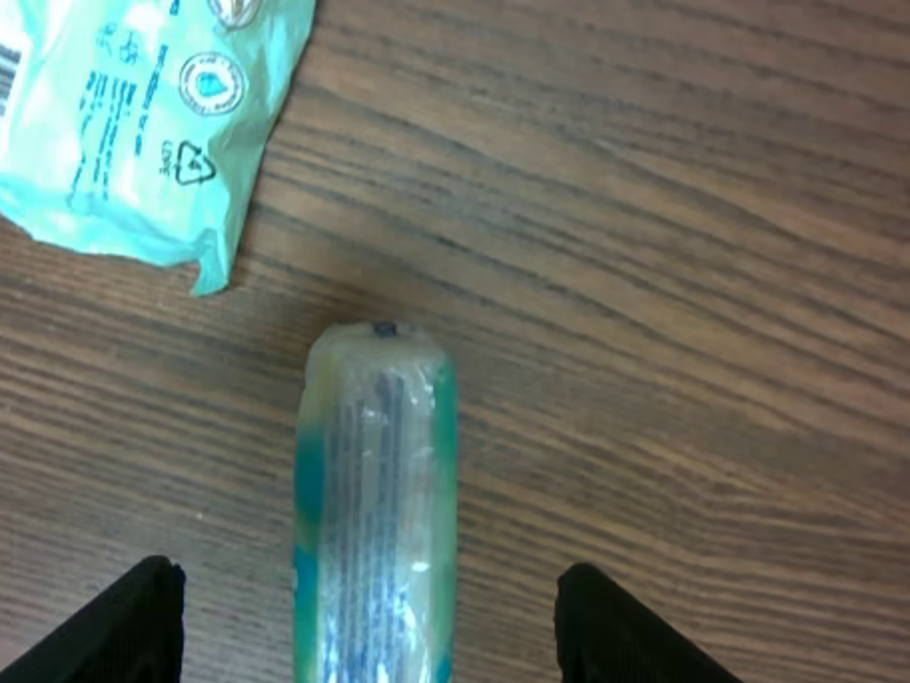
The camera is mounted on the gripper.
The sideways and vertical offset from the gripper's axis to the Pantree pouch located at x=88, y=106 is 0.061 m to the left and 0.063 m up.
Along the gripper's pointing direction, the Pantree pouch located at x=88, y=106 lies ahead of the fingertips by 0.067 m.
